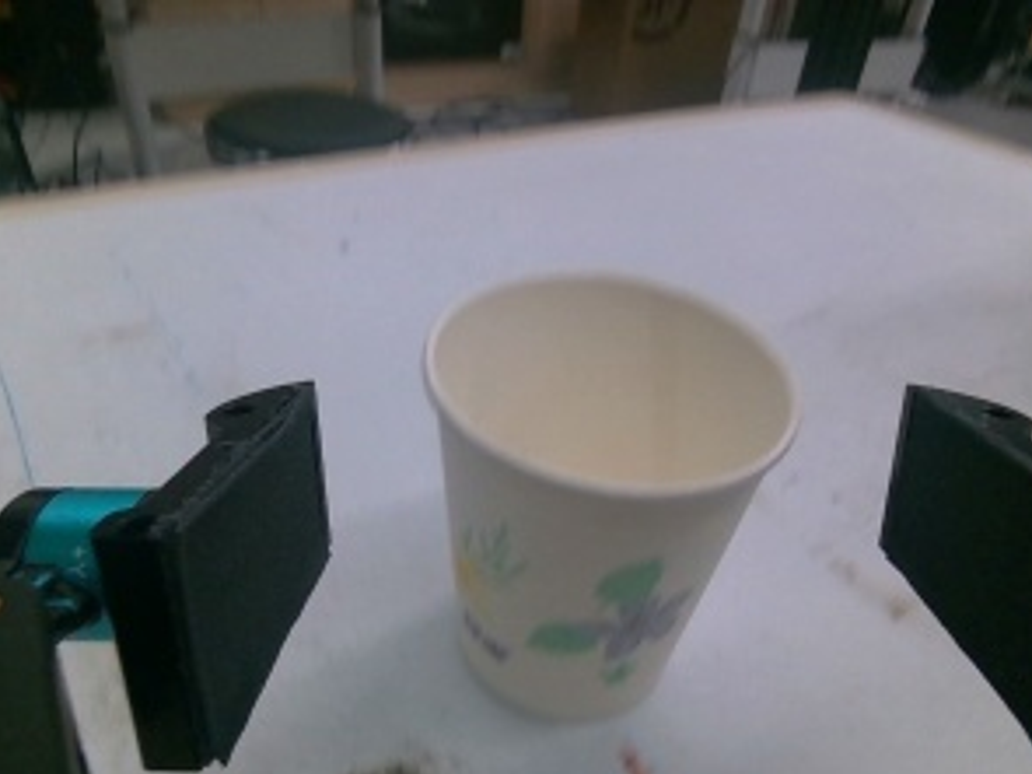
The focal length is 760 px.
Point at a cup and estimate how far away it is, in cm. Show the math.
Pixel: (613, 397)
Edges: (594, 278), (652, 688)
Span in the image = √((652 - 594)² + (688 - 278)²) = 414 px
Actual span ≈ 9.3 cm
Depth = focal length · actual span / span in the image = 760 · 9.3 / 414 = 17.1 cm
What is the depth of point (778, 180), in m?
0.488
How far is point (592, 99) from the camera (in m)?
2.624
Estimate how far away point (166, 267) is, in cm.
32.9
